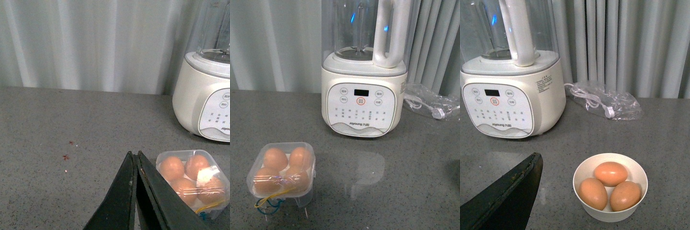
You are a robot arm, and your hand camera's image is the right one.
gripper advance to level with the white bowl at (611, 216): 8.7 centimetres
